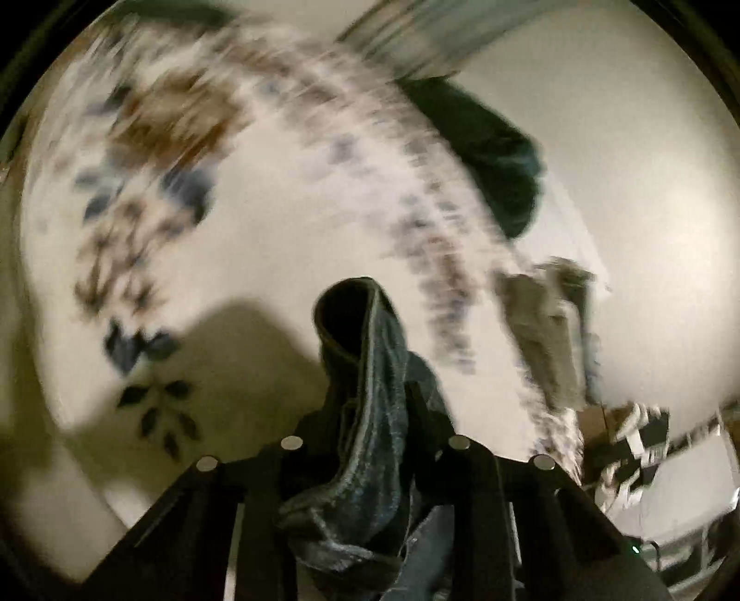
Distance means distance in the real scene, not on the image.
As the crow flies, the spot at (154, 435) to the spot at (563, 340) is 54.2 centimetres.
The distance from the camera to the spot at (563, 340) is 41.4 centimetres.
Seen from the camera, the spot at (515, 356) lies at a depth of 43.1 centimetres.
